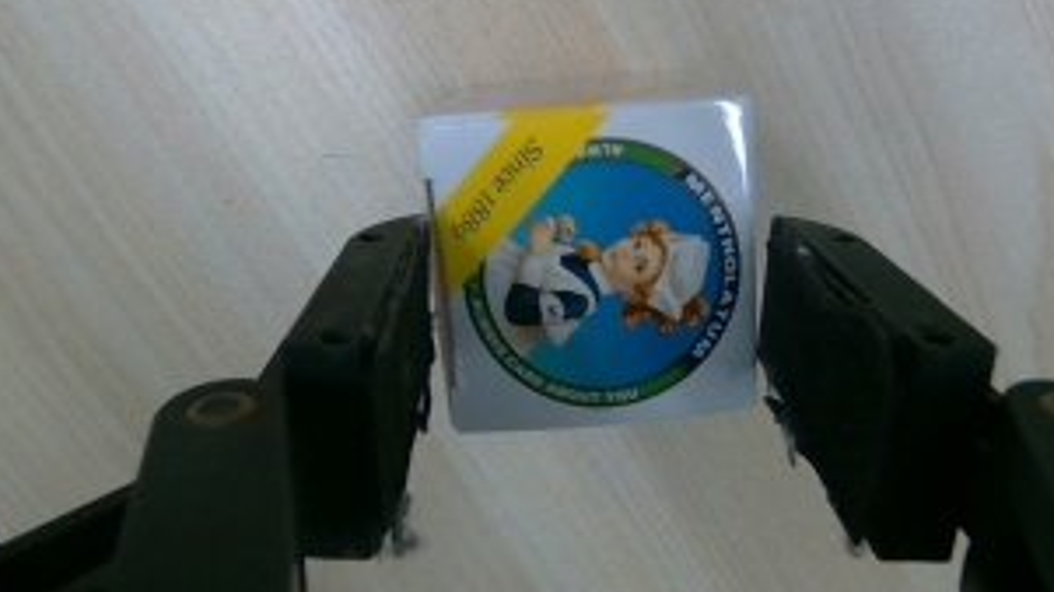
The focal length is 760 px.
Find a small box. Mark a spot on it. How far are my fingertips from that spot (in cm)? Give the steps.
Where the fingertips would meet: pixel (591, 271), depth ~ 11.2 cm
Small box: pixel (590, 197), depth ~ 9.5 cm
Forward = object depth - fingertip depth = 9.5 - 11.2 = -1.7 cm
Right of the fingertips ~ -0.2 cm
Down from the fingertips ~ -1.0 cm
Straight-line distance = sqrt(forward**2 + right**2 + down**2) = sqrt((-1.7)**2 + (-0.2)**2 + (-1.0)**2) = 2.0 cm
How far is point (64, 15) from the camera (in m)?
0.15
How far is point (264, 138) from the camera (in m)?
0.16
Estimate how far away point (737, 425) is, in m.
0.18
